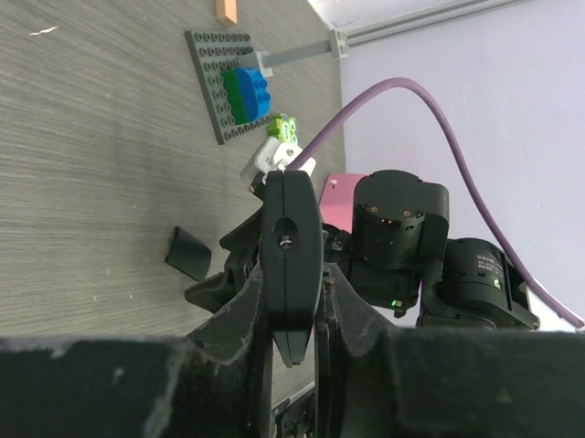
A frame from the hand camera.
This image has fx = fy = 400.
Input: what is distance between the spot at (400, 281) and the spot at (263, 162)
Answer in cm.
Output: Straight line: 14.2 centimeters.
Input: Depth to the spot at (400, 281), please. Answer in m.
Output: Estimated at 0.311 meters.
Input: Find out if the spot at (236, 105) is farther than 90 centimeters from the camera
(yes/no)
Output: no
